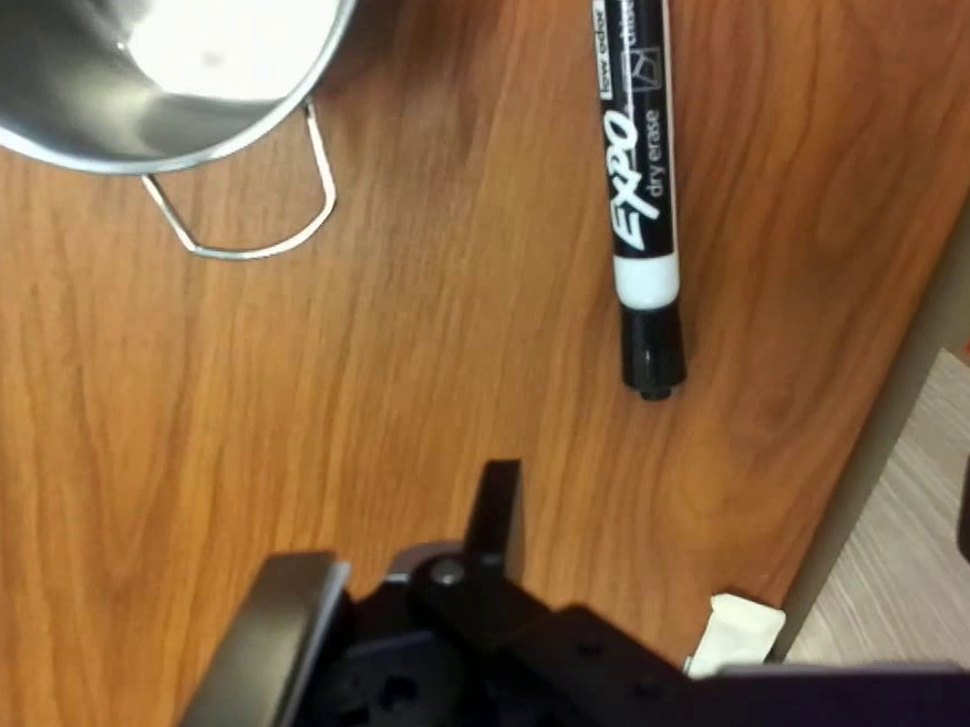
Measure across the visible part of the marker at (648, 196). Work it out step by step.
Real size ≈ 1.6 cm
Opposite edges: (610, 198), (675, 195)
Apparent size = √((675 − 610)² + (198 − 195)²) = 65 px
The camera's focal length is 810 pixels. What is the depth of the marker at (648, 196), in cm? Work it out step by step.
Depth = focal length × real size / apparent size = 810 × 1.6 / 65 = 19.9 cm
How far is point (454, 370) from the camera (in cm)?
22.9
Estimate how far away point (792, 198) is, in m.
0.209
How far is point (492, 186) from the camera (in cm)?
20.8
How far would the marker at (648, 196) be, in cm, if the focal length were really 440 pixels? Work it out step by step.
Depth = focal length × real size / apparent size = 440 × 1.6 / 65 = 10.8 cm
